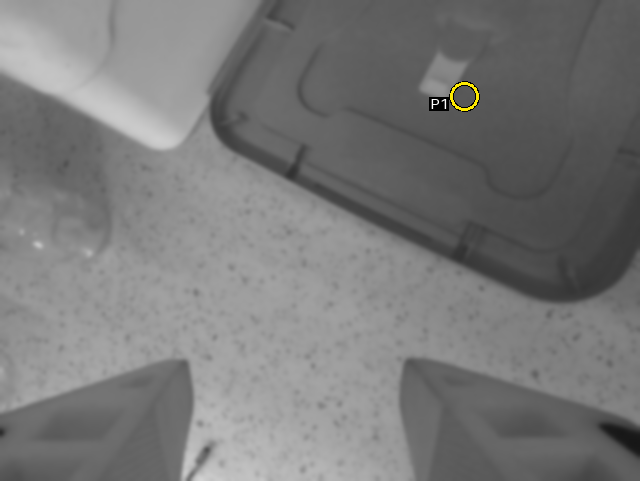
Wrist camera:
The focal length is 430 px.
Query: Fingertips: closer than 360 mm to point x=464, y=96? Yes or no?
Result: yes
